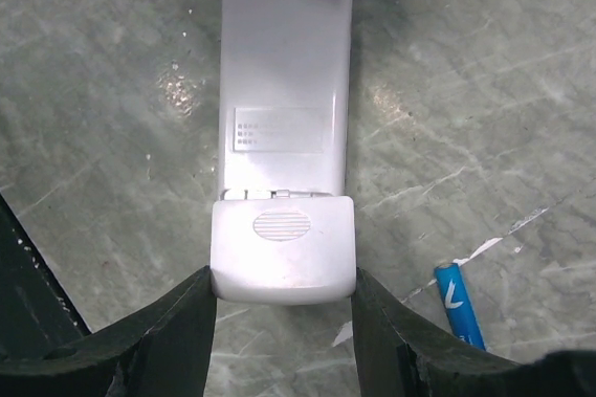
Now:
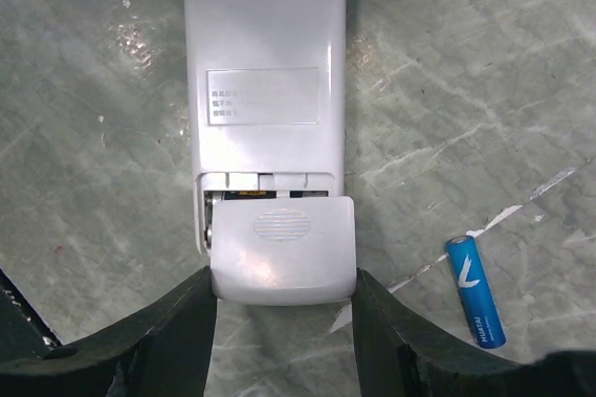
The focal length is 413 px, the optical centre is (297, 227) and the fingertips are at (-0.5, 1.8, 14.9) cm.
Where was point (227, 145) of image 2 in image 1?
[248, 167]
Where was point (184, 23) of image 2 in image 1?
[219, 76]
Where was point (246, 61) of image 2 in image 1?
[267, 101]
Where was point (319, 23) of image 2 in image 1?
[327, 72]
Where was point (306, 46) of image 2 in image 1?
[315, 91]
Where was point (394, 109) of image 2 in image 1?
[390, 153]
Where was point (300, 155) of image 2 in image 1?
[307, 178]
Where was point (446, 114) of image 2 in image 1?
[434, 158]
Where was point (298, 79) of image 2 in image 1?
[308, 116]
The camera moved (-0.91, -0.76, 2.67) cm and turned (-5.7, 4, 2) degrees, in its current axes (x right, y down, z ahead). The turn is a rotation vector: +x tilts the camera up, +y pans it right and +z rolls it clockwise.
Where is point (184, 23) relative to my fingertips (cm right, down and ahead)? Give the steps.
Match in image 1: (219, 76)
Lens distortion: too large to triangulate
Depth: about 13.9 cm
Right of the camera = (x - centre x) * depth / focal length = (184 - 297) * 13.9 / 413 = -3.8 cm
Down from the camera = (y - centre y) * depth / focal length = (23 - 227) * 13.9 / 413 = -6.9 cm
Offset = (right, down, depth) - fingertips = (-3.8, -6.9, 13.9) - (-0.5, 1.8, 14.9) = (-3.3, -8.7, -1.0) cm
Between the fingers? no
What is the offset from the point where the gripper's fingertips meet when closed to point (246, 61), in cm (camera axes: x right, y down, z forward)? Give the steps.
Match in image 1: (267, 101)
Lens distortion: small
Corrected for the turn = (267, 101) rotated by (5.7, -4, -2) degrees = (231, 55)
Shift in x = 231 - 246 = -15 px
Pixels from centre = 231 - 297 = -66 px
Depth = (focal length * move right - pixels from centre * move ahead) / shift = (413 * (-0.91) - (-66) * 2.67) / (-15) = (-375.83 - (-176.22)) / (-15) = -199.61 / (-15) = 13.3 cm
Right of the camera = (x - centre x) * depth / focal length = (246 - 297) * 13.3 / 413 = -1.6 cm
Down from the camera = (y - centre y) * depth / focal length = (61 - 227) * 13.3 / 413 = -5.3 cm
Offset = (right, down, depth) - fingertips = (-1.6, -5.3, 13.3) - (-0.5, 1.8, 14.9) = (-1.1, -7.1, -1.6) cm
Between the fingers? no
